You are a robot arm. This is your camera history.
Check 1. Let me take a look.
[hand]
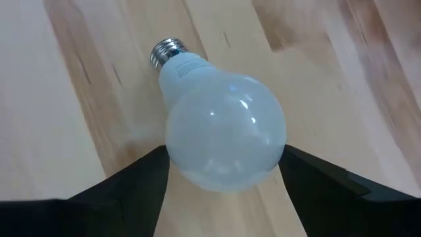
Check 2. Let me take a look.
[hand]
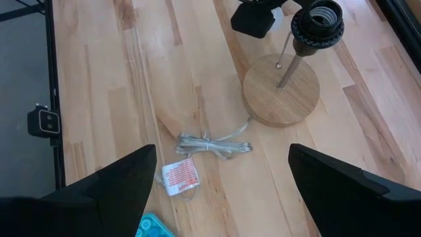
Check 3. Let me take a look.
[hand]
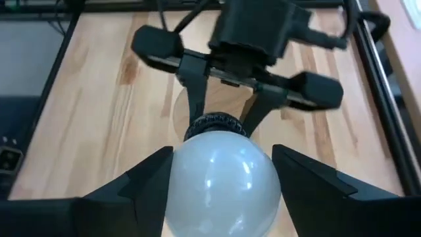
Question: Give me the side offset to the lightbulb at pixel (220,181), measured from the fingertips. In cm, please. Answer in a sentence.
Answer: To line the gripper up with the lightbulb at pixel (220,181), it needs to move 0.6 centimeters left.

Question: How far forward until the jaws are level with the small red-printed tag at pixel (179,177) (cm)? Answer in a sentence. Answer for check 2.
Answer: The forward offset of the small red-printed tag at pixel (179,177) from the gripper's fingertips along the gripper's pointing direction is 22.4 centimeters.

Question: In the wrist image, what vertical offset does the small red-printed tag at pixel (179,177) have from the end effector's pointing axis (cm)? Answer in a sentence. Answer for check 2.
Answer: The vertical component of the small red-printed tag at pixel (179,177)'s offset from the gripper axis, in the wrist image, is 17.6 centimeters down.

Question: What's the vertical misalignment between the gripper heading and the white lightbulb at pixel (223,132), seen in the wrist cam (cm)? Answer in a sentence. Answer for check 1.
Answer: In the gripper's frame, the white lightbulb at pixel (223,132)'s up/down displacement from the approach line is 1.9 centimeters up.

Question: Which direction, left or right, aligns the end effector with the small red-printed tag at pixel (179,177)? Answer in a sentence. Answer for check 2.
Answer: With the gripper as reference, the small red-printed tag at pixel (179,177) sits to the left.

